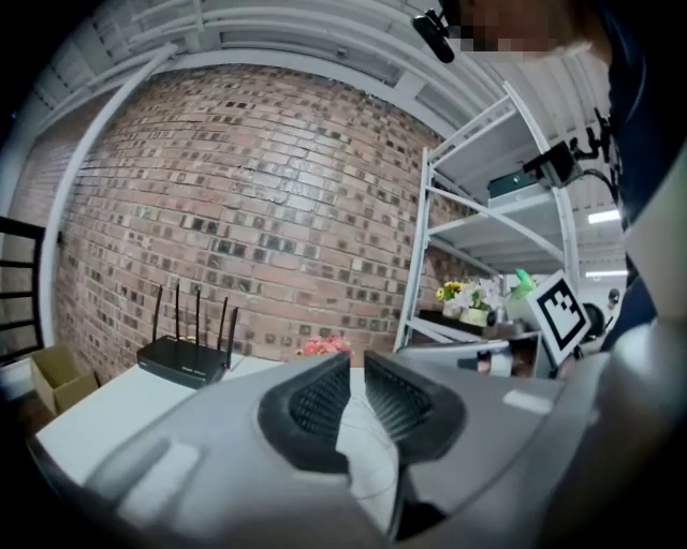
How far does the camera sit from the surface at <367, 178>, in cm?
Roughly 67.1 cm from the viewpoint.
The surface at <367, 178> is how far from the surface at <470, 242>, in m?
It comes to 0.567 m.
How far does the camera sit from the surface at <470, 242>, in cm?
64.3 cm.
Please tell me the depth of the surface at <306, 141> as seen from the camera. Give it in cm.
58.7 cm from the camera.
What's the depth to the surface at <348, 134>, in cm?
Maybe 64.5 cm.
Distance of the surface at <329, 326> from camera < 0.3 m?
No
